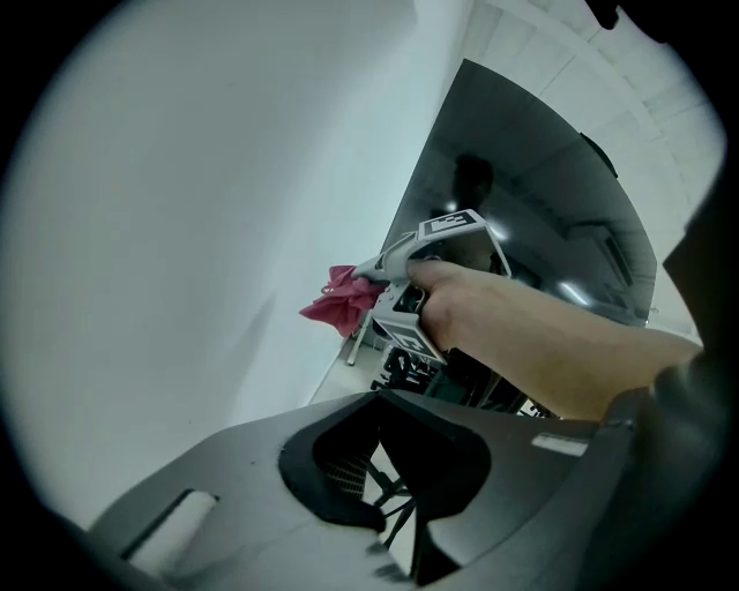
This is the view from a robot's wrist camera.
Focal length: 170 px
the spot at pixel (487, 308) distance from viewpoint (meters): 0.103
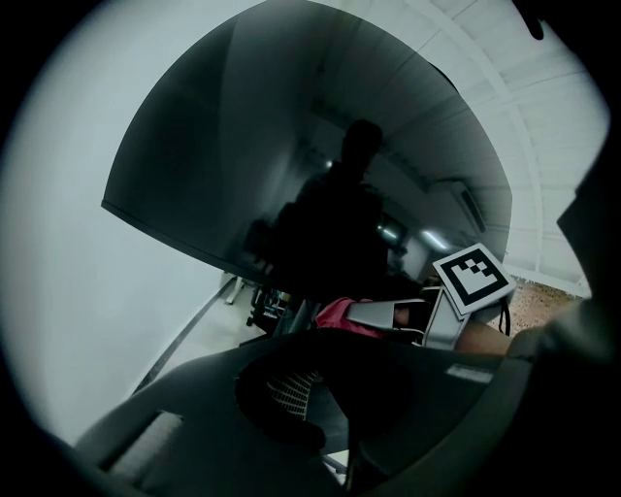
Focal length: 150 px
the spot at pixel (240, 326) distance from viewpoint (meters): 1.182
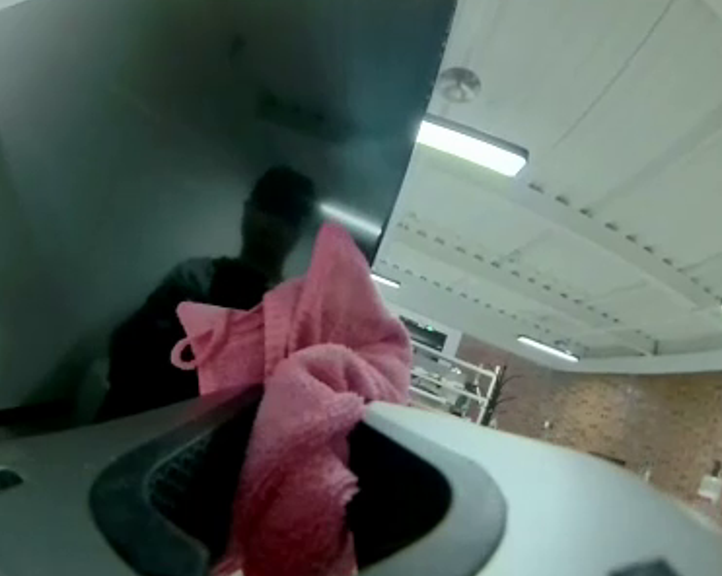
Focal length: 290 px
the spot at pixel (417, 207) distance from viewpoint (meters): 2.960
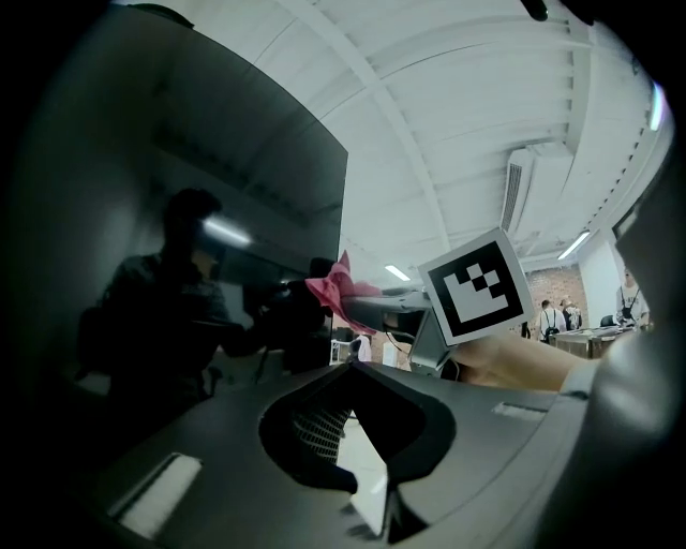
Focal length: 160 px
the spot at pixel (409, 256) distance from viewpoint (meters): 3.505
